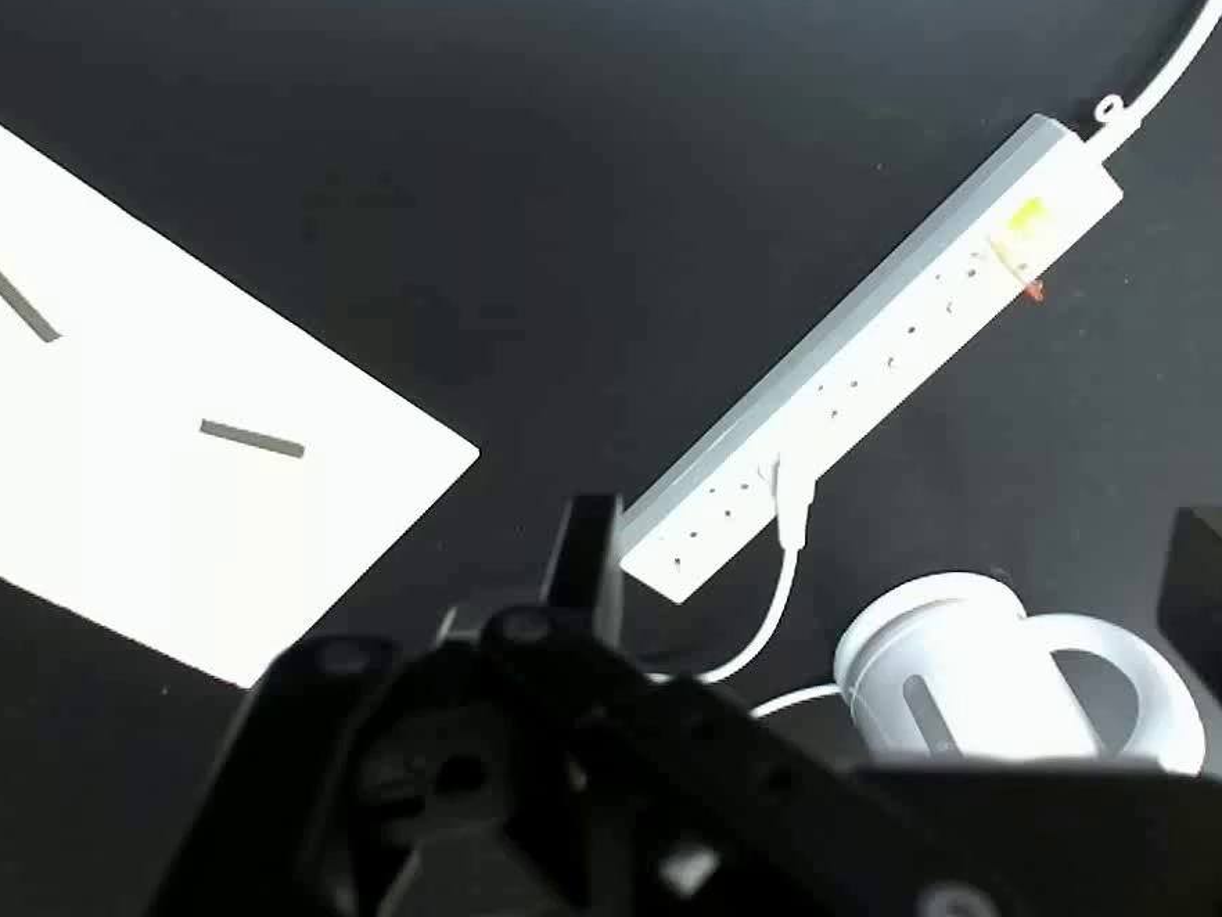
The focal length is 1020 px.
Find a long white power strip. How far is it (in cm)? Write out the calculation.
Location: (983, 250)
Opposite edges: (642, 581), (1090, 145)
Span in pixels = sqrt((1090 - 642)^2 + (581 - 145)^2) = 625 px
Actual span: about 33.8 cm
Distance from the camera = focal length * actual span / span in pixels = 1020 * 33.8 / 625 = 55.2 cm
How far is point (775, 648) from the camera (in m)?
0.69
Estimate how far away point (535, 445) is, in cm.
56.9
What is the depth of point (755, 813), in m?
0.08
